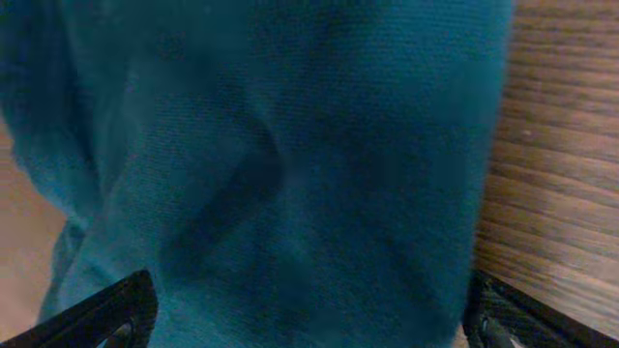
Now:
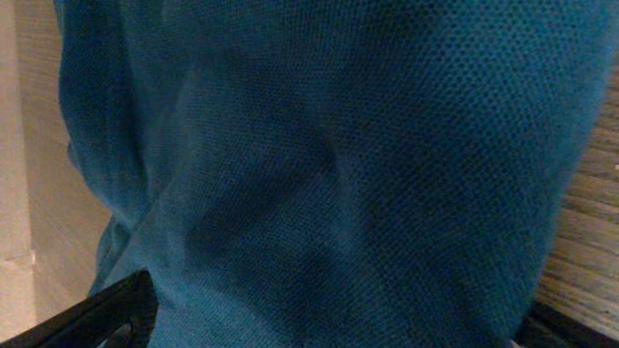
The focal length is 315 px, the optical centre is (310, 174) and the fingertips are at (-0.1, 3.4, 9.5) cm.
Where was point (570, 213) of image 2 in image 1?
[493, 177]
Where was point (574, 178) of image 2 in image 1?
[492, 145]
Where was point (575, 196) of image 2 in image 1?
[496, 162]
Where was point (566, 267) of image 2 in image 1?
[493, 227]
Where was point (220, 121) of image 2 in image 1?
[166, 112]
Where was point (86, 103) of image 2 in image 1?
[30, 99]
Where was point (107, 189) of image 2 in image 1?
[59, 189]
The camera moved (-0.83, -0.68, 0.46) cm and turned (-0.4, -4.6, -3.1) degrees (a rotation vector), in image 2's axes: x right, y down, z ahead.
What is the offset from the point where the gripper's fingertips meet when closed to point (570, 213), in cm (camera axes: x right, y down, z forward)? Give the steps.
Match in image 1: (493, 177)
Lens distortion: small
With the camera's turn undone = (493, 177) rotated by (0.4, 4.6, 3.1) degrees = (528, 186)
Disparity in x = 528 - 570 = -42 px
Pixels from centre = 528 - 310 = 218 px
Depth = (focal length × move right - pixels from centre × move ahead) / disparity = (315 × (-0.83) - 218 × 0.46) / (-42) = (-261.45 - 100.28) / (-42) = -361.73 / (-42) = 8.6 cm
Right of the camera = (x - centre x) × depth / focal length = (570 - 310) × 8.6 / 315 = 7.1 cm
Down from the camera = (y - centre y) × depth / focal length = (213 - 174) × 8.6 / 315 = 1.1 cm
From the fingertips = (right, down, depth) - fingertips = (7.1, 1.1, 8.6) - (-0.1, 3.4, 9.5) = (7.2, -2.3, -0.9) cm
Between the fingers? no
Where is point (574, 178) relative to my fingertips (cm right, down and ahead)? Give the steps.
Match in image 1: (492, 145)
Lens distortion: small
With the camera's turn undone = (492, 145) rotated by (0.4, 4.6, 3.1) degrees = (529, 152)
Disparity in x = 529 - 574 = -45 px
Pixels from centre = 529 - 310 = 219 px
Depth = (focal length × move right - pixels from centre × move ahead) / disparity = (315 × (-0.83) - 219 × 0.46) / (-45) = (-261.45 - 100.74) / (-45) = -362.19 / (-45) = 8.0 cm
Right of the camera = (x - centre x) × depth / focal length = (574 - 310) × 8.0 / 315 = 6.7 cm
Down from the camera = (y - centre y) × depth / focal length = (178 - 174) × 8.0 / 315 = 0.1 cm
From the fingertips = (right, down, depth) - fingertips = (6.7, 0.1, 8.0) - (-0.1, 3.4, 9.5) = (6.8, -3.3, -1.5) cm
Between the fingers? no
